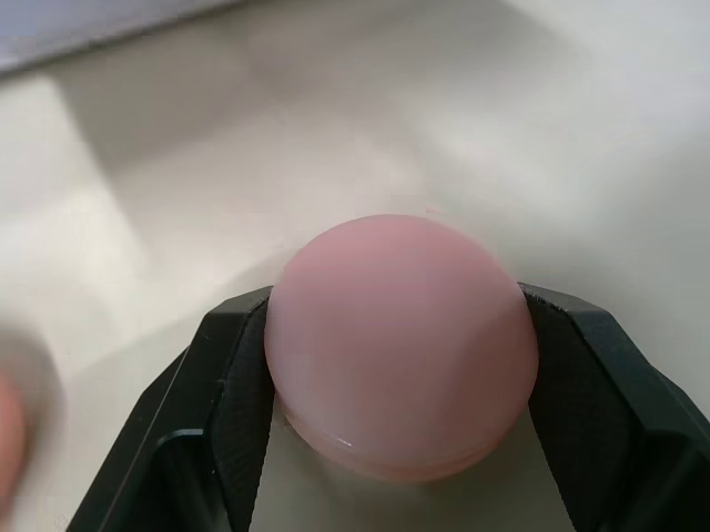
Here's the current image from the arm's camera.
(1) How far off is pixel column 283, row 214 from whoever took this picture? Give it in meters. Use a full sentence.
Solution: From where the picture was taken, pixel column 283, row 214 is about 0.118 m away.
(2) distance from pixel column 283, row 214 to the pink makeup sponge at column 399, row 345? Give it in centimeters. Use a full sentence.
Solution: The straight-line distance between pixel column 283, row 214 and the pink makeup sponge at column 399, row 345 is 5.5 cm.
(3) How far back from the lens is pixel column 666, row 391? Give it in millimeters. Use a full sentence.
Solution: From the viewpoint of this photo, pixel column 666, row 391 is 61 mm away.
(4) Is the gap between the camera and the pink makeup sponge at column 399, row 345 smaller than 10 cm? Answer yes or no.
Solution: yes
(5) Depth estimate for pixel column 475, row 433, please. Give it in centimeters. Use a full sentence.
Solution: In this image, the depth of pixel column 475, row 433 is roughly 7.4 cm.
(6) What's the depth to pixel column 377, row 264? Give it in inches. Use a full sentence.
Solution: Measured from the camera, pixel column 377, row 264 is 3.6 in away.
